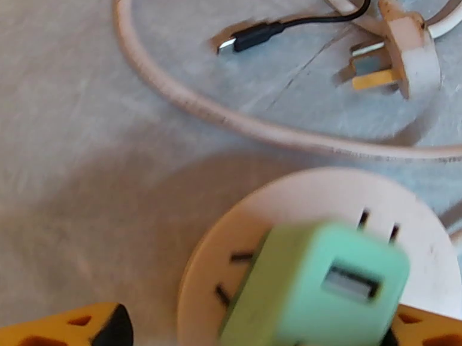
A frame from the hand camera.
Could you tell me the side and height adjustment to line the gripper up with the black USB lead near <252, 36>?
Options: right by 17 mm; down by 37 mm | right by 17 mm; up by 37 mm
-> right by 17 mm; up by 37 mm
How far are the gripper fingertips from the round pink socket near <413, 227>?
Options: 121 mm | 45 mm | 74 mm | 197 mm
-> 74 mm
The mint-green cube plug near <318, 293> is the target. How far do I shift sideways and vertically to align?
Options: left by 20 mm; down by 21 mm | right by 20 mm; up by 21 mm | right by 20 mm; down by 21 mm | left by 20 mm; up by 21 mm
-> right by 20 mm; up by 21 mm
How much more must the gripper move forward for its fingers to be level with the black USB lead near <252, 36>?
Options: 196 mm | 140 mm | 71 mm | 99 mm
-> 99 mm
